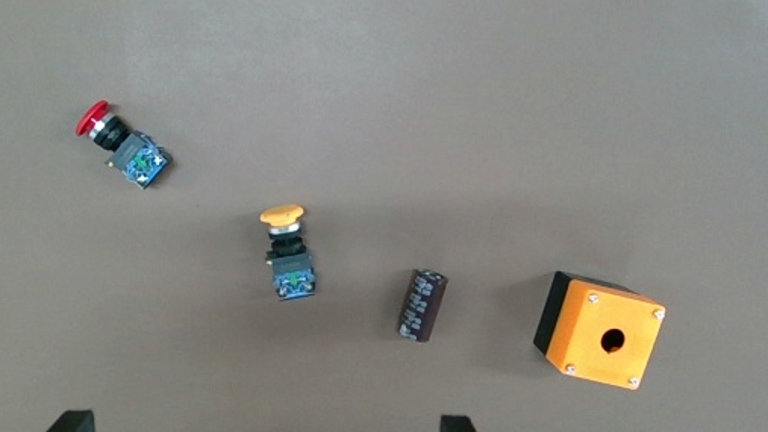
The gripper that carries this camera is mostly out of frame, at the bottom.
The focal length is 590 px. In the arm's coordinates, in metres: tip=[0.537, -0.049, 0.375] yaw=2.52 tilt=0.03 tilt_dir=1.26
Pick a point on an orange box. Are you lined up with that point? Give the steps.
Orange box: pixel (599, 332)
Spot straight below the gripper: (291, 228)
Error right in the image ≈ 0.261 m
Error up in the image ≈ -0.090 m
Image right, in the arm's axes = (cos(yaw), sin(yaw)) = (cos(2.52), sin(2.52)) = (-0.813, 0.582)
Image up, in the arm's axes = (-sin(yaw), cos(yaw)) = (-0.582, -0.813)
Move = error right × image right + error up × image up = 0.261 × (-0.813, 0.582) + (-0.090) × (-0.582, -0.813) = (-0.160, 0.225) m
Goal = tip + move = (0.537, -0.049) + (-0.160, 0.225) = (0.377, 0.176) m
Length of the move = √((-0.160)² + 0.225²) = 0.276 m
Lined up (within 0.02 m)? 0.276 ≥ 0.02, so no
